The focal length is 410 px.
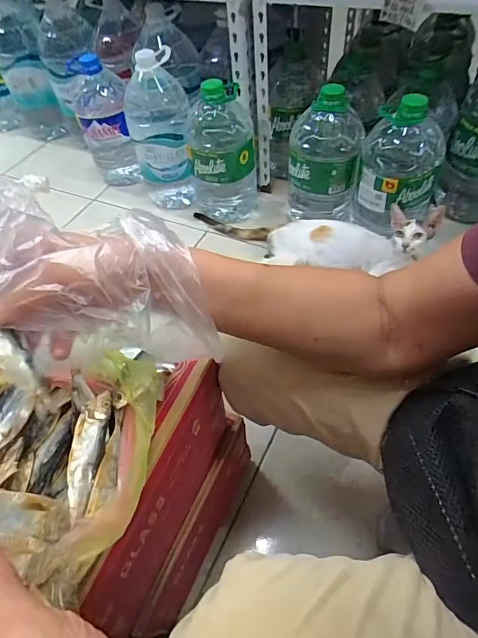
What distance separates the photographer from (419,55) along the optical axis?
97.2 centimetres

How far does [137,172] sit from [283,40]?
567mm

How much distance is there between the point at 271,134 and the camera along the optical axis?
1.082m

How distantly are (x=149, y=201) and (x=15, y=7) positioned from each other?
75.9 cm

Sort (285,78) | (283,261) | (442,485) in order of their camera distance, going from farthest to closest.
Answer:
(285,78) > (283,261) > (442,485)

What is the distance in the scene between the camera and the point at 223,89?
0.927m

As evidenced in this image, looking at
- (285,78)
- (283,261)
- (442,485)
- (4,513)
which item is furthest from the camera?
(285,78)

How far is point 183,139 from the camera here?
3.378 feet

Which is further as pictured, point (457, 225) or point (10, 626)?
point (457, 225)

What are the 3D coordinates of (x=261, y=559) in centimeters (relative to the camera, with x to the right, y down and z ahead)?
(1.7, 18.3, 31.1)

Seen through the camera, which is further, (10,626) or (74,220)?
(74,220)

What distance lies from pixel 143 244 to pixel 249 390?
0.676 feet

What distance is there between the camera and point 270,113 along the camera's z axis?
1.025 meters

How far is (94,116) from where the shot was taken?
1113 mm

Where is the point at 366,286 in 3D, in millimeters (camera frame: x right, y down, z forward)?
(114, -29, 364)

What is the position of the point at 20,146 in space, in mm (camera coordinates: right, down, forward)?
(-825, -651, 1546)

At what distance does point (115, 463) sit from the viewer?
1.112 ft

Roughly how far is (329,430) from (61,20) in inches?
55.49

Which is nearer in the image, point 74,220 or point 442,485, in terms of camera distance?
point 442,485

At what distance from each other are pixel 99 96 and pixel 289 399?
112.3 centimetres

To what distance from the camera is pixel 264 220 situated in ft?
3.668

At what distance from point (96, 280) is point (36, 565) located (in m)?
0.159

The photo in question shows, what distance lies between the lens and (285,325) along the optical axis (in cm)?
34.6
